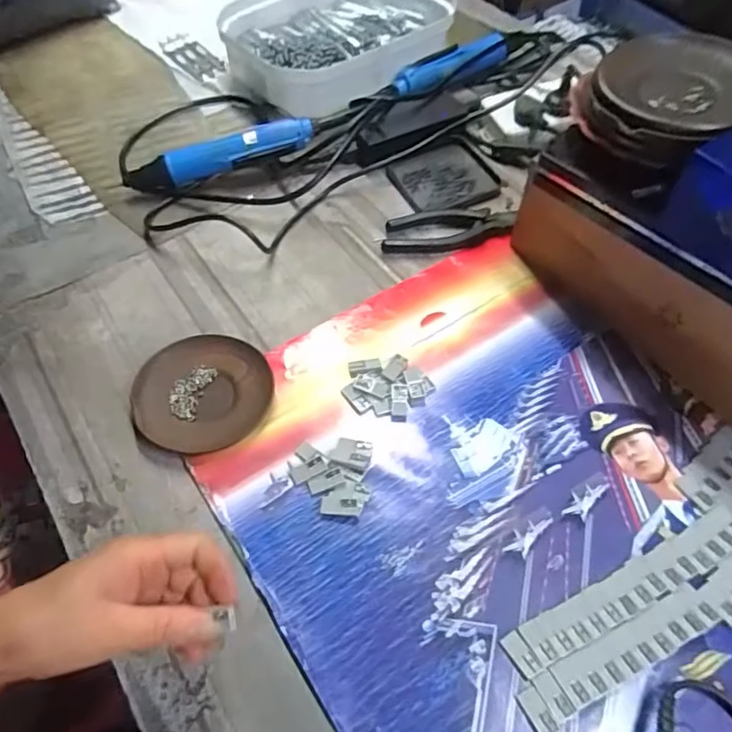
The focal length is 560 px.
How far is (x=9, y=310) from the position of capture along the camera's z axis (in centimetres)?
53.8

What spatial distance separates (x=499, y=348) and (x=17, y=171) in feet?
1.961

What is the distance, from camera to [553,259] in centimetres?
55.9

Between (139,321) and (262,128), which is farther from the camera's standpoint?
(262,128)

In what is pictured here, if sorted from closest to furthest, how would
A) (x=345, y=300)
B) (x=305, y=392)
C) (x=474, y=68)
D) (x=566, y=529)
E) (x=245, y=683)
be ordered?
(x=245, y=683)
(x=566, y=529)
(x=305, y=392)
(x=345, y=300)
(x=474, y=68)

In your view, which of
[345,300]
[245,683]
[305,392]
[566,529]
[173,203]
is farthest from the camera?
[173,203]

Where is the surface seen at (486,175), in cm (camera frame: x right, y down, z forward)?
(13.4, -21.3, 65.6)

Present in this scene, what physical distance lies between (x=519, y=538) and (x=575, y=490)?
0.204ft

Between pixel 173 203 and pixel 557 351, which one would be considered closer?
pixel 557 351

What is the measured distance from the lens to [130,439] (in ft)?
1.490

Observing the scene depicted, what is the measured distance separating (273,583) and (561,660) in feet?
0.648

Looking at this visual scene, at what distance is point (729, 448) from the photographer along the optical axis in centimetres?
46.0

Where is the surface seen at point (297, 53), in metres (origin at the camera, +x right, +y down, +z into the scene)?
(-0.089, -0.391, 0.725)

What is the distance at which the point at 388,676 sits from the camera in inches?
14.04

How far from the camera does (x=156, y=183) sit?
63.1 cm

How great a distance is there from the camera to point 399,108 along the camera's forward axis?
2.175ft

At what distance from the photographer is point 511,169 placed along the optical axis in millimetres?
662

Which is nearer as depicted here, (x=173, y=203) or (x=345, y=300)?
(x=345, y=300)

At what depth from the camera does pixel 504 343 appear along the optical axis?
0.518 meters

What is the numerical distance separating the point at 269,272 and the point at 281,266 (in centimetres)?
1.4

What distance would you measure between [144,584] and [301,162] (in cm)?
48.3

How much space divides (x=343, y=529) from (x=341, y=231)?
0.326 meters

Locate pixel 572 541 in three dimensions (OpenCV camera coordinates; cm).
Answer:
(15.0, 12.9, 41.5)
